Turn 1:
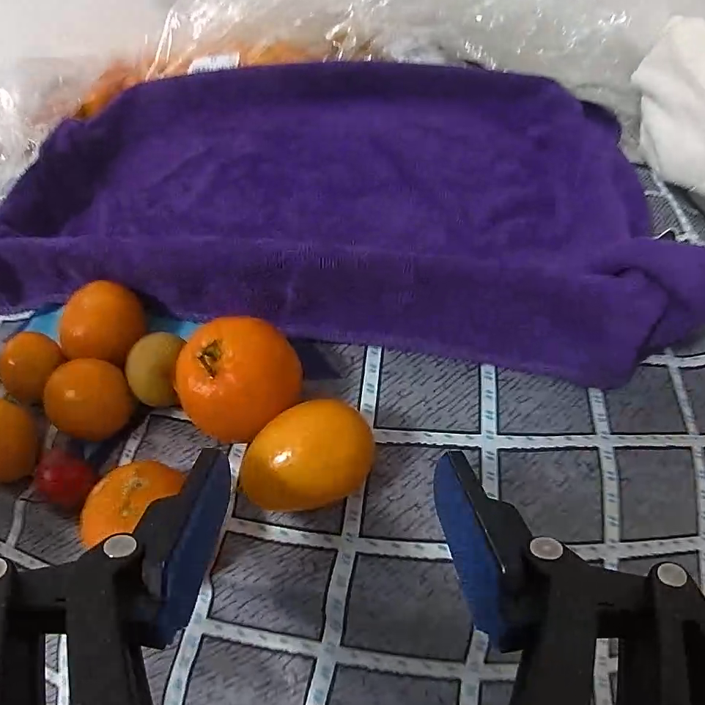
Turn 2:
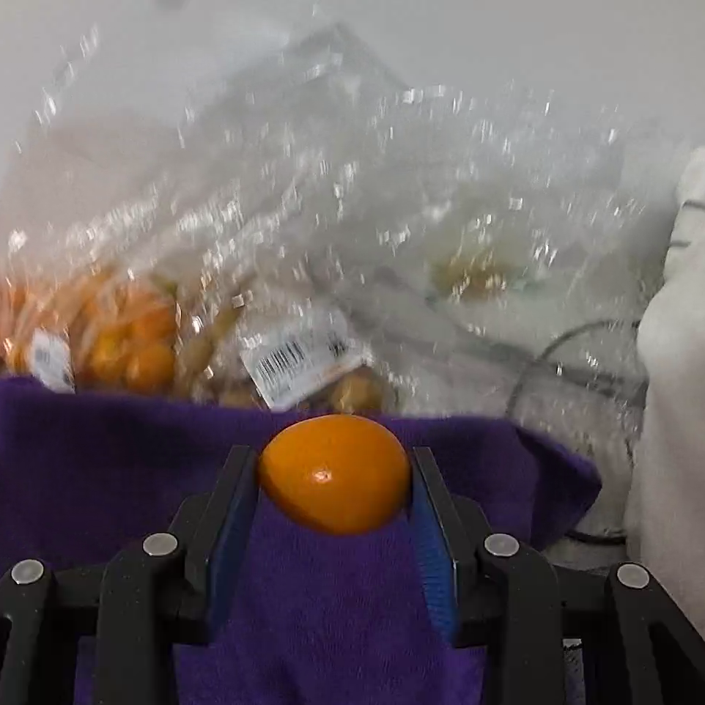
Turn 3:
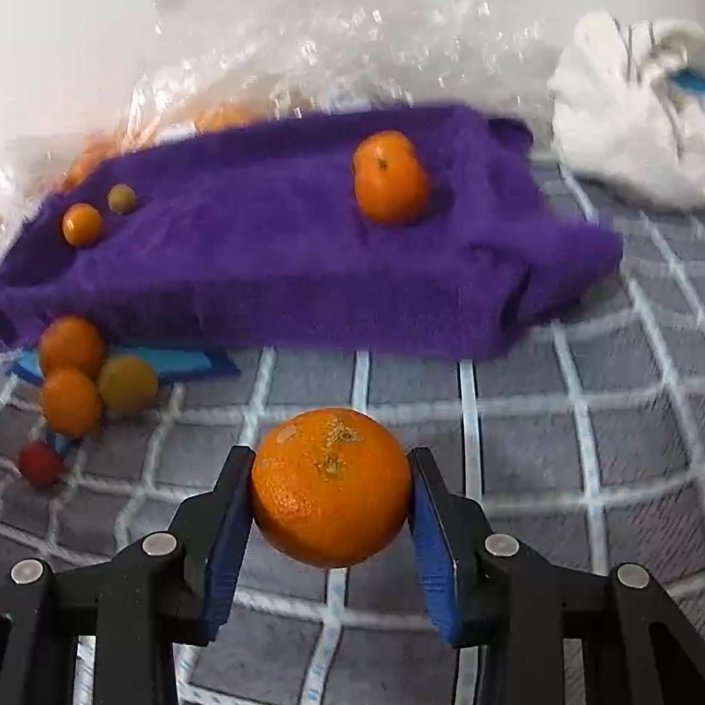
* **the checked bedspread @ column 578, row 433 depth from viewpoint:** 14.3 cm
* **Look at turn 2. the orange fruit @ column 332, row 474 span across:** 3.7 cm
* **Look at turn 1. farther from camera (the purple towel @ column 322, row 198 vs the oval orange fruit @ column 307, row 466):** the purple towel
